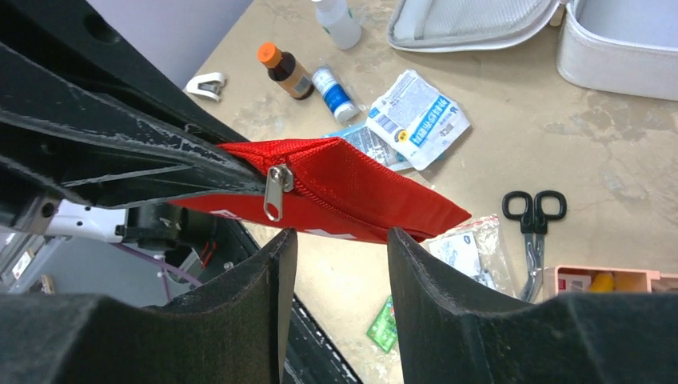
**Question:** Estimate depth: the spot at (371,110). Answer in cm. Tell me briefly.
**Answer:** In camera coordinates, the spot at (371,110) has a depth of 45.1 centimeters.

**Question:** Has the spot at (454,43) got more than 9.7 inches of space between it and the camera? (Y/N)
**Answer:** Y

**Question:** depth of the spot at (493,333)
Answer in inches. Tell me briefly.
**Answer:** Along the camera's viewing axis, the spot at (493,333) is 1.9 inches out.

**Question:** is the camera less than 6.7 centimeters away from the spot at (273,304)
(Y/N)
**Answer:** N

